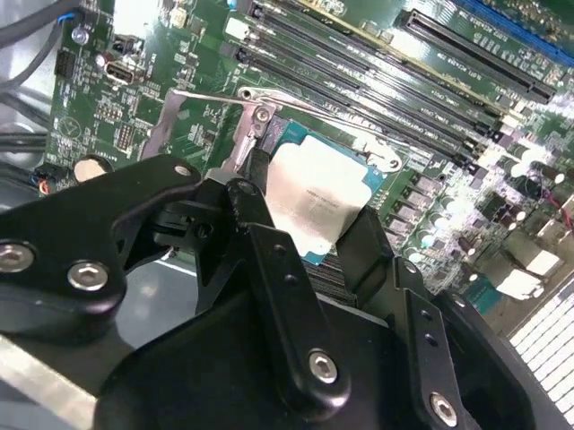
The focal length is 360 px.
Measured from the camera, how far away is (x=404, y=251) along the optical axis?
0.24m

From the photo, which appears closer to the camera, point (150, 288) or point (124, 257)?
point (124, 257)

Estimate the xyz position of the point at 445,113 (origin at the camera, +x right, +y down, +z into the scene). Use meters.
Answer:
(0.089, -0.055, 0.196)

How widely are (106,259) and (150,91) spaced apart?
0.507ft

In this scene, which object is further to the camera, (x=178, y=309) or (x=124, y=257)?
(x=178, y=309)

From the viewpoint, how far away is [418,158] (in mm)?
212

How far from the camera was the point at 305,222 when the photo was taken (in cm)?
14.9

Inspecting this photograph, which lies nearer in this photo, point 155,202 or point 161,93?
point 155,202

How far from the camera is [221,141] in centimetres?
20.7

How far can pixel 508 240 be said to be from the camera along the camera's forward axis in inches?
9.22

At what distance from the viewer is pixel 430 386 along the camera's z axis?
2.78 inches

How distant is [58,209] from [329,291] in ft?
0.69

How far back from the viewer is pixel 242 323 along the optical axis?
73 mm

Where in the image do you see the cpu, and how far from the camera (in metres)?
(315, 202), 0.144 metres

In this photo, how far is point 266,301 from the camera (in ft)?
0.24

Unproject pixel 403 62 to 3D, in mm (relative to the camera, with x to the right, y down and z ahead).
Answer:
(62, -80, 186)

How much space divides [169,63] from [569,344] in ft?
0.88

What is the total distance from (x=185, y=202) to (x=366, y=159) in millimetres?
134
